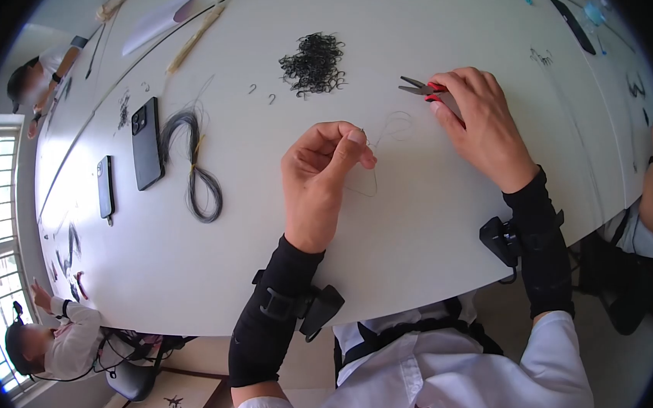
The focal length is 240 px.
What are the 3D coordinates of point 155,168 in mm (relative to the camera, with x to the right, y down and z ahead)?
(-278, -65, 309)

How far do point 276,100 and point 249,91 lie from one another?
4.5 cm

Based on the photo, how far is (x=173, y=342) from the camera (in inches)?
28.99

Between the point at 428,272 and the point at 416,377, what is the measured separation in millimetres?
150

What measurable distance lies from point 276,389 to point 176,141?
39.5cm

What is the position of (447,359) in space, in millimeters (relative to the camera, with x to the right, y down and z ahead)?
(175, 218, 250)

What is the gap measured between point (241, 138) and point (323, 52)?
0.161 m

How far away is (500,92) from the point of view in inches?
7.73

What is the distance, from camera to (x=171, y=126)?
12.22 inches

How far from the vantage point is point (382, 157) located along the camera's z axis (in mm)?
265

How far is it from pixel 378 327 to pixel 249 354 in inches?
9.79

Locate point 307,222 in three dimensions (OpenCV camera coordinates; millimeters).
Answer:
(-17, 16, 211)

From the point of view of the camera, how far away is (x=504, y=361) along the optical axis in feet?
0.618

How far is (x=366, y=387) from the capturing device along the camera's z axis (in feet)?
0.771

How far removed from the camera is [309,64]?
27.3 centimetres

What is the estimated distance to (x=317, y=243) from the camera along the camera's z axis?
8.82 inches

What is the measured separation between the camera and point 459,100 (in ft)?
0.658

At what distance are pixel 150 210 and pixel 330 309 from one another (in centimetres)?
35.0
